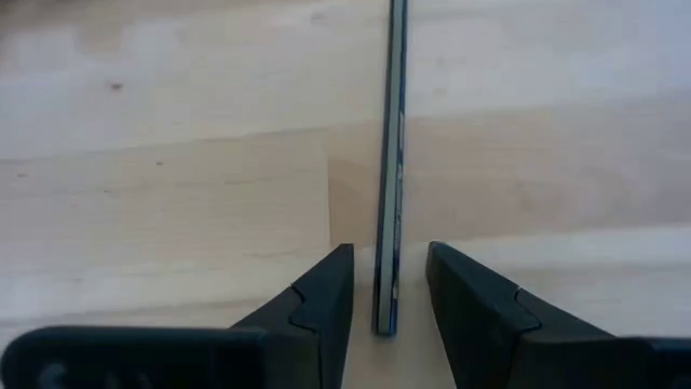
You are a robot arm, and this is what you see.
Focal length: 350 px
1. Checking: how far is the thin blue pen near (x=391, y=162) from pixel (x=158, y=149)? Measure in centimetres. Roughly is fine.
9 cm
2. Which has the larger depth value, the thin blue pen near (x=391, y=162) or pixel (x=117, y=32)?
pixel (x=117, y=32)
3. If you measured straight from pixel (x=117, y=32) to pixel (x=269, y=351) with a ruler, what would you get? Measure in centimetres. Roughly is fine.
18 cm
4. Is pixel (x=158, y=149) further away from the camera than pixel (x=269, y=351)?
yes
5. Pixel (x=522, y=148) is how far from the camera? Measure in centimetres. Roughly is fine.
12 cm
